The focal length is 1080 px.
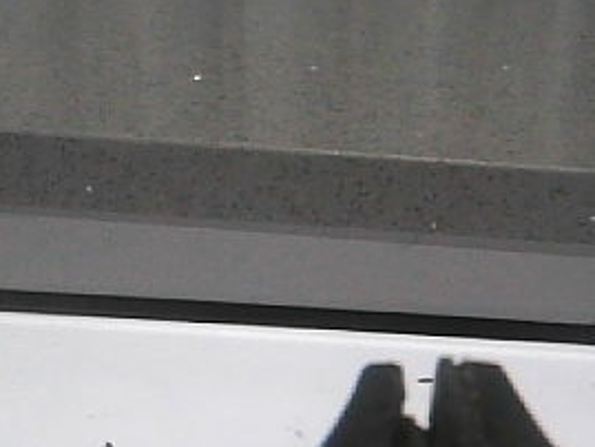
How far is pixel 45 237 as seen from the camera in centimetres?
55.9

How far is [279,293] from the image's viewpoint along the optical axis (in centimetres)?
56.2

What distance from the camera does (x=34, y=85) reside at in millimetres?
603

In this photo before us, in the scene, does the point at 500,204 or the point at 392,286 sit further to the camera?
the point at 392,286

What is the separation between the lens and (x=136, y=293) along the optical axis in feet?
1.868

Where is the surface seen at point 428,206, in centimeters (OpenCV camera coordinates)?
(6.3, -0.8, 52.3)

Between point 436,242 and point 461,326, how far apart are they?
0.058 metres

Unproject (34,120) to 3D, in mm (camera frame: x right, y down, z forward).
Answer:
(-126, -50, 547)

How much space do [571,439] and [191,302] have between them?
210 millimetres

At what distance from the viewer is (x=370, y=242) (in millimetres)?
543

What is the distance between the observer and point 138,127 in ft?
1.779

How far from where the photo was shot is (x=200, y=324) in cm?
56.1

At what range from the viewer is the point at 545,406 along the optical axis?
0.491 m

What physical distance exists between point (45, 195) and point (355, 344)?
16.6 centimetres

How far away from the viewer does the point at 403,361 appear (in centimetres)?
52.8

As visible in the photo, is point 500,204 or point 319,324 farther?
point 319,324

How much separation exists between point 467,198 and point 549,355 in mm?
91

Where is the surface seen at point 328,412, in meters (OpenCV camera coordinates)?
(0.014, 0.084, 0.487)

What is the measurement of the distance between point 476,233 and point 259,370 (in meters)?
0.123

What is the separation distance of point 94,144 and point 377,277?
15.2 centimetres
